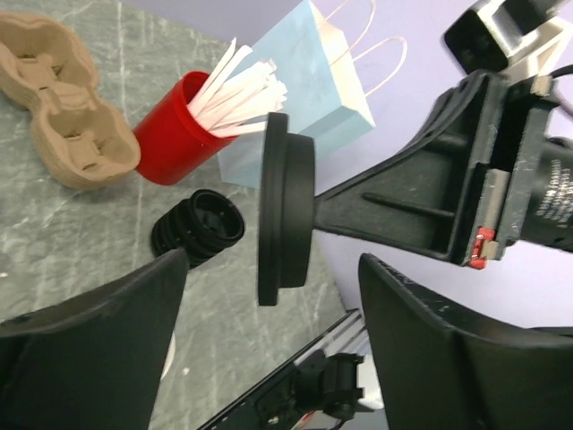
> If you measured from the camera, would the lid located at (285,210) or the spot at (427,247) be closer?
The lid located at (285,210).
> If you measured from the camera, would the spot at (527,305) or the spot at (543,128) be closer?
The spot at (543,128).
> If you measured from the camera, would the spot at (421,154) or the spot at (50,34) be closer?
The spot at (421,154).
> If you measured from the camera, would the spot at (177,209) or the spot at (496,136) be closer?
The spot at (496,136).
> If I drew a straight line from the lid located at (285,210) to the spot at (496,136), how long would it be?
~12.2 cm.
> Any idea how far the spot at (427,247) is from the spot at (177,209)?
~35.2 cm.
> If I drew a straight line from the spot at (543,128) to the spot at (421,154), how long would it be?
~5.5 cm.
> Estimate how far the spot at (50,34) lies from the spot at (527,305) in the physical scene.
~86.6 cm.
